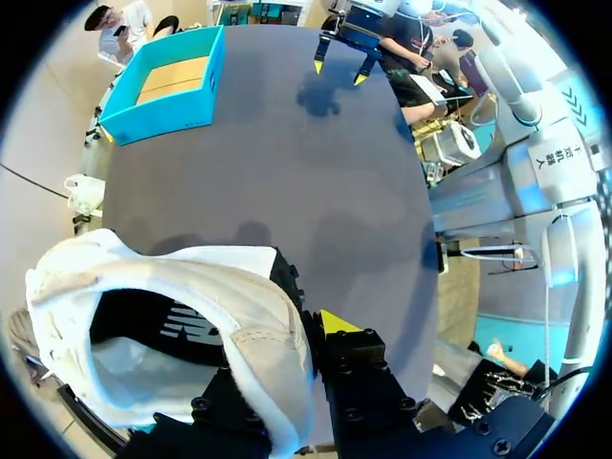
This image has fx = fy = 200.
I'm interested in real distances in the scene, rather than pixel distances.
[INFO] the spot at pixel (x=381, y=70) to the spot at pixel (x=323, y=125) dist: 50.6 cm
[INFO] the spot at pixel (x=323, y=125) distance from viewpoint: 50.4 cm
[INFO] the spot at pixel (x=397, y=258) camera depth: 50.9 cm
